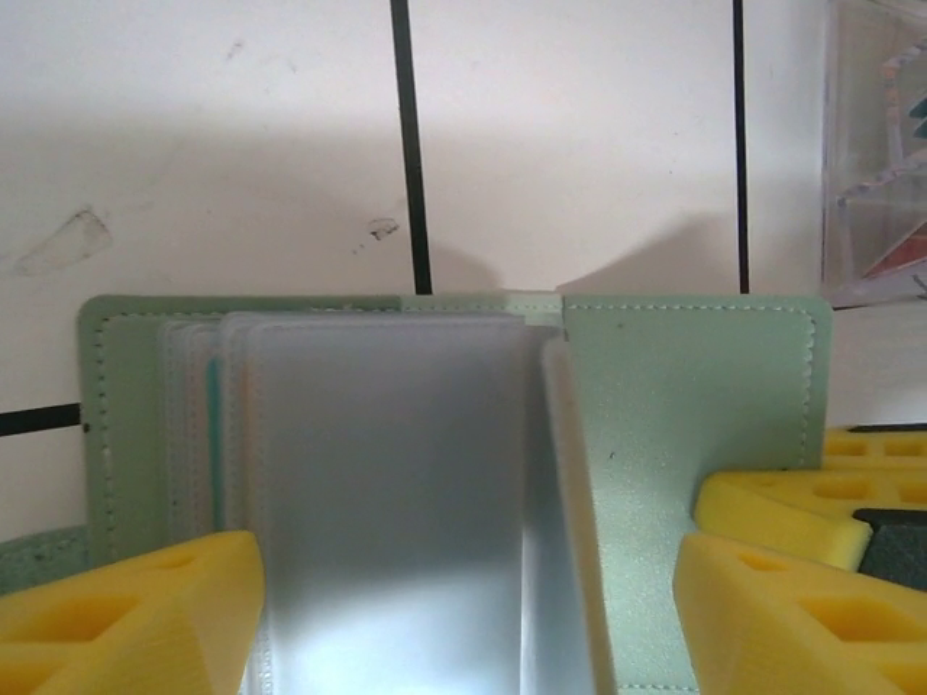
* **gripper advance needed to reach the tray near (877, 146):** 107 mm
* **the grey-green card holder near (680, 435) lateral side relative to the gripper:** right
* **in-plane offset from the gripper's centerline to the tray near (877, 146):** right 120 mm, up 52 mm
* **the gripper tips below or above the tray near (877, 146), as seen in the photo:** below
